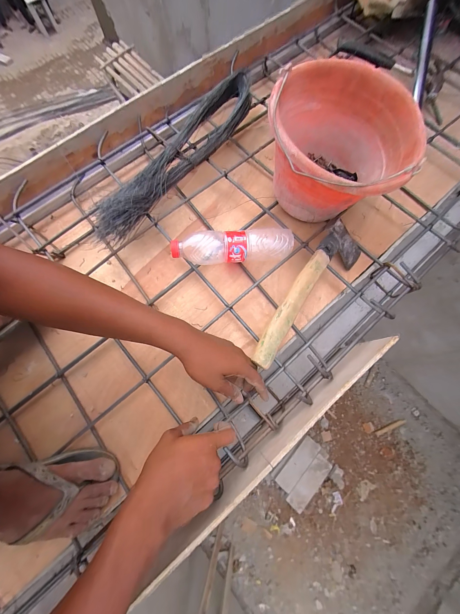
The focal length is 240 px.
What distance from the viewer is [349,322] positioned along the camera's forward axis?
0.521 m

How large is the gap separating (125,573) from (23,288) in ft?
0.974

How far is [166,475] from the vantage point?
26.7 centimetres

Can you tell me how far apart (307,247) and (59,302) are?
0.416 meters

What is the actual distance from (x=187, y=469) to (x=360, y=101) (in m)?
0.640

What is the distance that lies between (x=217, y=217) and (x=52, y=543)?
649mm

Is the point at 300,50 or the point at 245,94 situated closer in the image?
the point at 245,94

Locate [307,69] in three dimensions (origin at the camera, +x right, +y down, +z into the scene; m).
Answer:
(0.126, -0.385, 0.385)

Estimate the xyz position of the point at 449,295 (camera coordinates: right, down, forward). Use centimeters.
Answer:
(171.1, -9.1, 184.8)

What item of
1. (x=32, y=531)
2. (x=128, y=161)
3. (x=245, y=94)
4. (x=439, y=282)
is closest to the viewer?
(x=32, y=531)

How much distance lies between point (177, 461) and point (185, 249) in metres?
0.332

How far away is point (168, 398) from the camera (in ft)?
1.406

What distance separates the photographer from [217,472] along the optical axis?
0.974 ft

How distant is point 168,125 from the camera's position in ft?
1.875

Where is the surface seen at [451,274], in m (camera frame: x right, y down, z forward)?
(1.544, -0.226, 1.652)

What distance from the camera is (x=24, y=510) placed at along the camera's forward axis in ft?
1.079

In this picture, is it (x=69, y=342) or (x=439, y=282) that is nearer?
(x=69, y=342)

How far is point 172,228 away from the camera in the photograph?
551 millimetres

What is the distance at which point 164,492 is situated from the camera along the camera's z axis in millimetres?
256

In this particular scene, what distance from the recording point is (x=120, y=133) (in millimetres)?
568

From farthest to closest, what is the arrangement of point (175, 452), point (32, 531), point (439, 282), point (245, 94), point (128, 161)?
1. point (439, 282)
2. point (128, 161)
3. point (245, 94)
4. point (32, 531)
5. point (175, 452)

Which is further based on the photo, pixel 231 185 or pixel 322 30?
pixel 322 30

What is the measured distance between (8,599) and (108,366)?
0.347 metres
